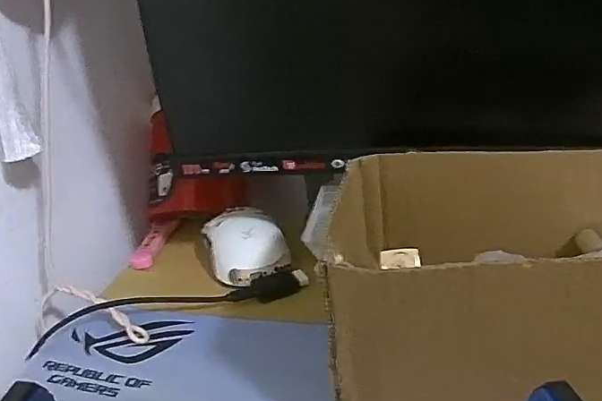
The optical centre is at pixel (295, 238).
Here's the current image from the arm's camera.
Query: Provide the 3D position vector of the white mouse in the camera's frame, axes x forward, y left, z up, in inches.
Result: (16.8, 1.4, -0.6)
